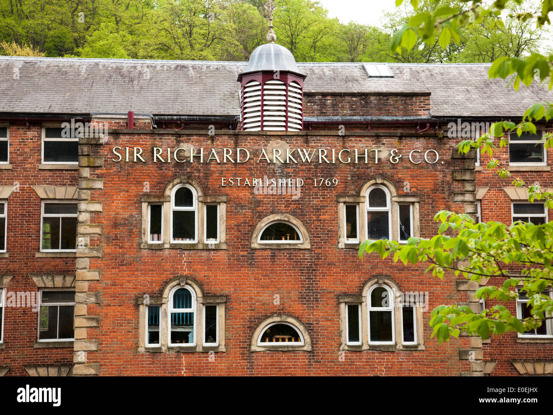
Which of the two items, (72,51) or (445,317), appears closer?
(445,317)

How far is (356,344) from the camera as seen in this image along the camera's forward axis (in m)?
14.9

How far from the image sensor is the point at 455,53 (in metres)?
41.8

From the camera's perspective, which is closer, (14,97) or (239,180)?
(239,180)

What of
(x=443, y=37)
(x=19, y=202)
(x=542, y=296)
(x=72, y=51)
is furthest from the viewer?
(x=72, y=51)

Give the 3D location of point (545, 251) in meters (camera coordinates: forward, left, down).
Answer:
(6.73, -3.18, 0.52)

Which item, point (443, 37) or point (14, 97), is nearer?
point (443, 37)

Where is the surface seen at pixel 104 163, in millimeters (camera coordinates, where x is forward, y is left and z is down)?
(15068, 4547, -1154)

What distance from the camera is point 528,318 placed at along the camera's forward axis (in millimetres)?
6583

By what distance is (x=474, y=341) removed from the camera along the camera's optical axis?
48.8 ft

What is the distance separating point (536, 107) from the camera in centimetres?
498

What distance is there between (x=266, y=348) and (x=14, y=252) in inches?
390

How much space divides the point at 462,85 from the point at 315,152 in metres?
10.6

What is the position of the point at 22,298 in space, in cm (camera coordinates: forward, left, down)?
(1898, 846, 301)

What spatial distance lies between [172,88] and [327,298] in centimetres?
1114

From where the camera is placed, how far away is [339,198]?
15373 mm

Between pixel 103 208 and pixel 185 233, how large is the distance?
225cm

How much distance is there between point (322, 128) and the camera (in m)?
20.1

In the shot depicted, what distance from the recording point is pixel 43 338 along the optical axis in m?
19.1

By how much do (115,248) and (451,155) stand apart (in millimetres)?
9345

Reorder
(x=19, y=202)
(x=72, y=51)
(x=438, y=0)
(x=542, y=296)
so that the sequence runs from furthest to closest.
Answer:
(x=72, y=51), (x=19, y=202), (x=542, y=296), (x=438, y=0)

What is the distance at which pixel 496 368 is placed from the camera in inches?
772

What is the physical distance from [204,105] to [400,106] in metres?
7.10
